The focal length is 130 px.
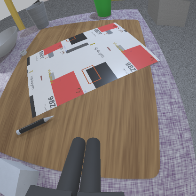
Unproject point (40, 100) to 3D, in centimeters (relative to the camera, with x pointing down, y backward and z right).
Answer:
(0.5, -25.5, -11.9)

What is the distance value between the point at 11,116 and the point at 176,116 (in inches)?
12.95

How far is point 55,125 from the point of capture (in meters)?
0.22

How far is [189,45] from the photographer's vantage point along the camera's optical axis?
1.43m

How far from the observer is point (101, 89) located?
24.7 centimetres

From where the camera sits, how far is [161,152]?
0.17 metres

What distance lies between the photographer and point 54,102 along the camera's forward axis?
9.72 inches

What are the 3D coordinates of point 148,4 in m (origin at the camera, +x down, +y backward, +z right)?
(-1.661, -1.812, 0.899)

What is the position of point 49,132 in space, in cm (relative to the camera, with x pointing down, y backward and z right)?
(6.1, -21.6, -8.6)

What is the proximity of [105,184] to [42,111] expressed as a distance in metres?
0.17

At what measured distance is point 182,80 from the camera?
1162 millimetres

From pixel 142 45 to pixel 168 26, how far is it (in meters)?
2.02

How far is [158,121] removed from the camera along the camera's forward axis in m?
0.20

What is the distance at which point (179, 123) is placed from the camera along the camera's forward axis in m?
0.19

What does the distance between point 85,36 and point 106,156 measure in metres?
0.32

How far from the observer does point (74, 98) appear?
0.806ft
